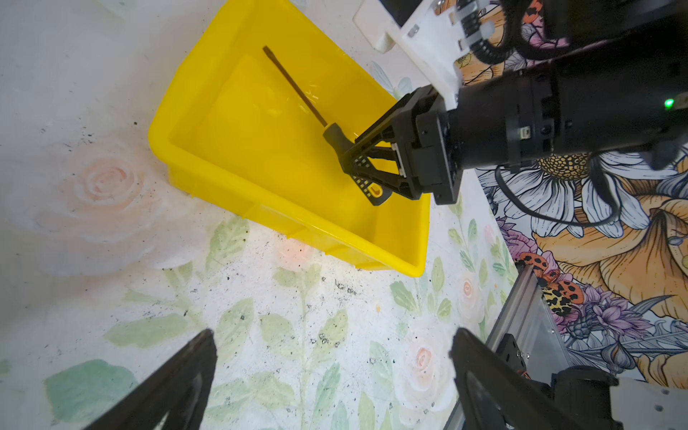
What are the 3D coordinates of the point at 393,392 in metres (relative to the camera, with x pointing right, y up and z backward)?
(0.064, -0.196, -0.273)

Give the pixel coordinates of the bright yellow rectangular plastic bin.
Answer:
(223,197)

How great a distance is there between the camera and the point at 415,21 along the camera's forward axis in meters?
0.153

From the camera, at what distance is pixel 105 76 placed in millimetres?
195

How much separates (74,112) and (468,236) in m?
0.519

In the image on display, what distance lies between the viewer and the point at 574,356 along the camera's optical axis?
542 mm

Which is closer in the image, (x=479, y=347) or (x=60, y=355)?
(x=479, y=347)

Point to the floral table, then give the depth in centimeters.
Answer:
(261,335), 21.2 centimeters

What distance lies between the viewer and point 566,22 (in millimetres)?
128

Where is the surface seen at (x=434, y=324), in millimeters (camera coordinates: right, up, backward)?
(137, -153, -337)

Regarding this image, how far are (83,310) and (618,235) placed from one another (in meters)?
0.729

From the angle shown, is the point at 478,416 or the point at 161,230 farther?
the point at 161,230

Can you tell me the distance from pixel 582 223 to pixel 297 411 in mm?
562

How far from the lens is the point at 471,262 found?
1.399 feet

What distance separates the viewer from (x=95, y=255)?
0.167 m

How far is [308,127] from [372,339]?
0.801ft

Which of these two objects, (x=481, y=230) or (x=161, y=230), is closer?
(x=161, y=230)

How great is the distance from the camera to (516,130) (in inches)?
6.20

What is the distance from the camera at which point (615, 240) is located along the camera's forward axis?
44.0 cm
